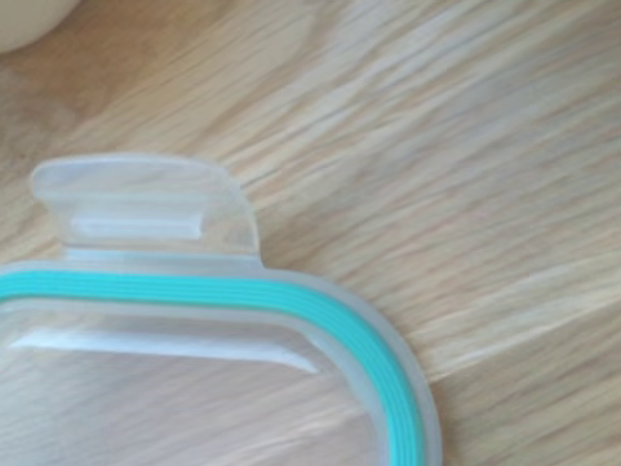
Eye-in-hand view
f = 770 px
the lid at pixel column 165, row 412 z-depth: 190 millimeters
pixel column 508, row 103 z-depth: 158 millimeters
pixel column 248, row 266 z-depth: 182 millimeters
